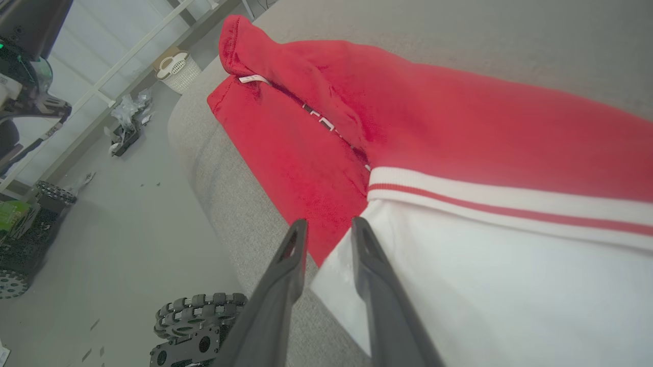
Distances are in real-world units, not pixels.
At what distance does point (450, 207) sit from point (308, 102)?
122 mm

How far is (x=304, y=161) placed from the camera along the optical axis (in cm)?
17.3

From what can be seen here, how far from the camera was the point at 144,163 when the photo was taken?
3.445 ft

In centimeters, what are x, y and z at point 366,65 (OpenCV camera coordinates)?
(2.6, -7.6, 16.4)

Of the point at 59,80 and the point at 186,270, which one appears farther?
the point at 59,80

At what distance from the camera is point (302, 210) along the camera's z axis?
15.6 cm

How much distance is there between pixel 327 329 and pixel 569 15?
25.4 centimetres

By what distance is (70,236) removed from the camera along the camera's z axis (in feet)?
3.39

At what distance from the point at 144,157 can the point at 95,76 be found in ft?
2.71

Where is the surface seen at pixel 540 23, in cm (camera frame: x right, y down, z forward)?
(14.5, -10.8, 16.3)

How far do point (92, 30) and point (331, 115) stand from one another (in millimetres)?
1899

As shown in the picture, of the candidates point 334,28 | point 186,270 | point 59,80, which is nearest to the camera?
point 334,28

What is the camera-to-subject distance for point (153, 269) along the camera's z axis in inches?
27.99

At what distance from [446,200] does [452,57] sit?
0.409ft

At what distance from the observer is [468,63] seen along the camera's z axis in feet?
0.55

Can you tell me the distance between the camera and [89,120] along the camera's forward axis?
4.761ft

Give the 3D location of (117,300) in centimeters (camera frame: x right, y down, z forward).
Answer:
(-61.1, 34.9, 71.3)

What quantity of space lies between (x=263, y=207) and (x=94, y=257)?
1.06 metres

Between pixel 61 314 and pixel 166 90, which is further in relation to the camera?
pixel 166 90

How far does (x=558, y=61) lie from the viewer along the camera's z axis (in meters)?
0.14

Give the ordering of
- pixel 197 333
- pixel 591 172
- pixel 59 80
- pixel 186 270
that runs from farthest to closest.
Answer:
pixel 59 80, pixel 186 270, pixel 197 333, pixel 591 172

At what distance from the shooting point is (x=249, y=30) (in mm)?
244
